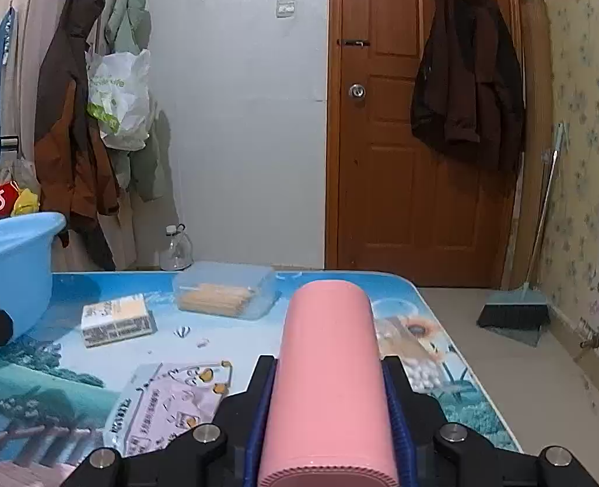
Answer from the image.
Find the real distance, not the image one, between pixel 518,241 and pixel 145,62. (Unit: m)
1.76
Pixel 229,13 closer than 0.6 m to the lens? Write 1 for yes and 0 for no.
0
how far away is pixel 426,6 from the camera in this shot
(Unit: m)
1.26
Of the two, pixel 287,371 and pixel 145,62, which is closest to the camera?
pixel 287,371
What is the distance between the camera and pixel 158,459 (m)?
0.07
